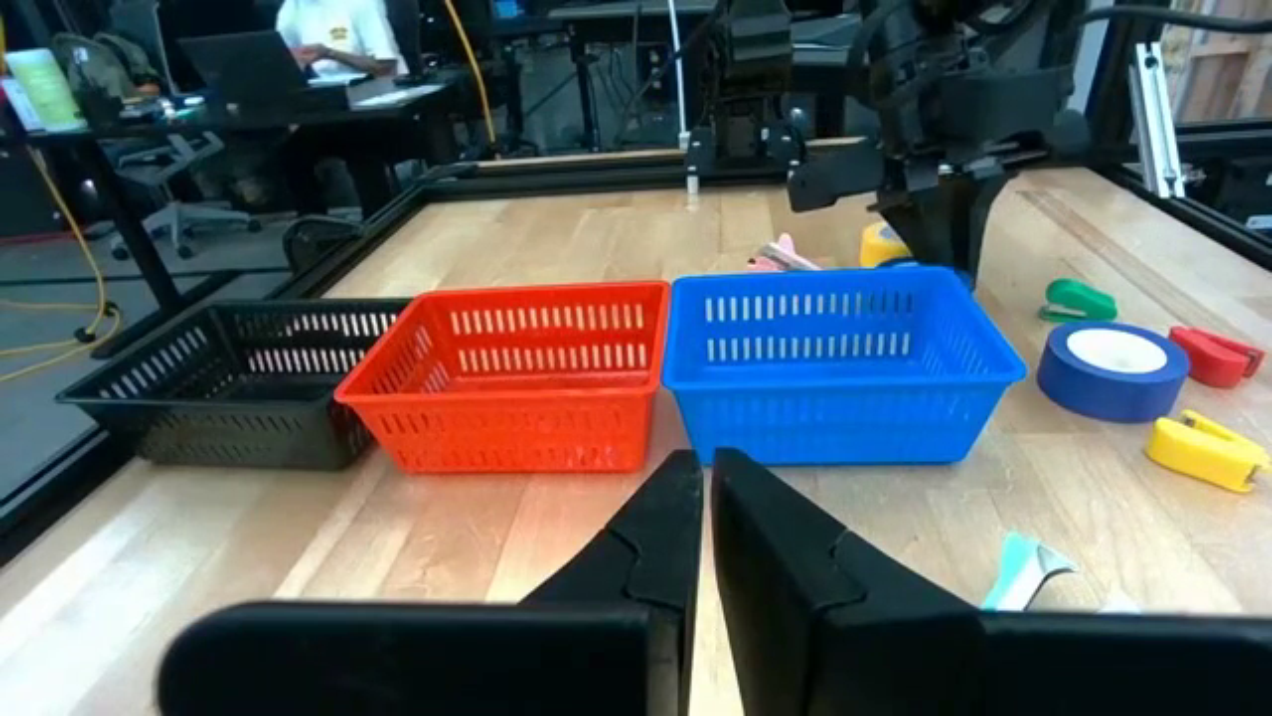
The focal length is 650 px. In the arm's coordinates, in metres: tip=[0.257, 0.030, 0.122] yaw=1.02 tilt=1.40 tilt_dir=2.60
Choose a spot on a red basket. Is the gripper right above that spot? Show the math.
Red basket: pixel (549, 408)
Going straight down, the gripper lands: below the image
Gap right in the image ≈ -0.059 m
Gap up in the image ≈ 0.156 m
Image right, in the arm's axes = (cos(yaw), sin(yaw)) = (cos(1.02), sin(1.02)) = (0.523, 0.852)
Image up, in the arm's axes = (-sin(yaw), cos(yaw)) = (-0.852, 0.523)
Move = gap right × image right + gap up × image up = -0.059 × (0.523, 0.852) + 0.156 × (-0.852, 0.523) = (-0.164, 0.031) m
New position = tip + move = (0.257, 0.030) + (-0.164, 0.031) = (0.093, 0.061) m
Distance to move = √((-0.164)² + 0.031²) = 0.167 m
Lined up (within 0.02 m)? 0.167 ≥ 0.02, so no
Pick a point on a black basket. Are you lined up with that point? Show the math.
Black basket: pixel (235, 420)
Going straight down, the gripper lands: below the image
Gap right in the image ≈ -0.222 m
Gap up in the image ≈ 0.177 m
Image right, in the arm's axes = (cos(yaw), sin(yaw)) = (cos(1.02), sin(1.02)) = (0.523, 0.852)
Image up, in the arm's axes = (-sin(yaw), cos(yaw)) = (-0.852, 0.523)
Move = gap right × image right + gap up × image up = -0.222 × (0.523, 0.852) + 0.177 × (-0.852, 0.523) = (-0.267, -0.097) m
New position = tip + move = (0.257, 0.030) + (-0.267, -0.097) = (-0.010, -0.067) m
Distance to move = √((-0.267)² + (-0.097)²) = 0.284 m
Lined up (within 0.02 m)? 0.284 ≥ 0.02, so no
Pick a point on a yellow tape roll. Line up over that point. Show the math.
Yellow tape roll: pixel (881, 241)
Going straight down, the gripper lands: below the image
Gap right in the image ≈ 0.155 m
Gap up in the image ≈ 0.363 m
Image right, in the arm's axes = (cos(yaw), sin(yaw)) = (cos(1.02), sin(1.02)) = (0.523, 0.852)
Image up, in the arm's axes = (-sin(yaw), cos(yaw)) = (-0.852, 0.523)
Move = gap right × image right + gap up × image up = 0.155 × (0.523, 0.852) + 0.363 × (-0.852, 0.523) = (-0.228, 0.322) m
New position = tip + move = (0.257, 0.030) + (-0.228, 0.322) = (0.029, 0.352) m
Distance to move = √((-0.228)² + 0.322²) = 0.395 m
Lined up before the move (within 0.02 m)? 0.395 ≥ 0.02, so no
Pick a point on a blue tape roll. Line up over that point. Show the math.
Blue tape roll: pixel (1110, 376)
Going straight down, the gripper lands: below the image
Gap right in the image ≈ 0.215 m
Gap up in the image ≈ 0.188 m
Image right, in the arm's axes = (cos(yaw), sin(yaw)) = (cos(1.02), sin(1.02)) = (0.523, 0.852)
Image up, in the arm's axes = (-sin(yaw), cos(yaw)) = (-0.852, 0.523)
Move = gap right × image right + gap up × image up = 0.215 × (0.523, 0.852) + 0.188 × (-0.852, 0.523) = (-0.048, 0.282) m
New position = tip + move = (0.257, 0.030) + (-0.048, 0.282) = (0.209, 0.312) m
Distance to move = √((-0.048)² + 0.282²) = 0.286 m
Lined up before the move (within 0.02 m)? 0.286 ≥ 0.02, so no
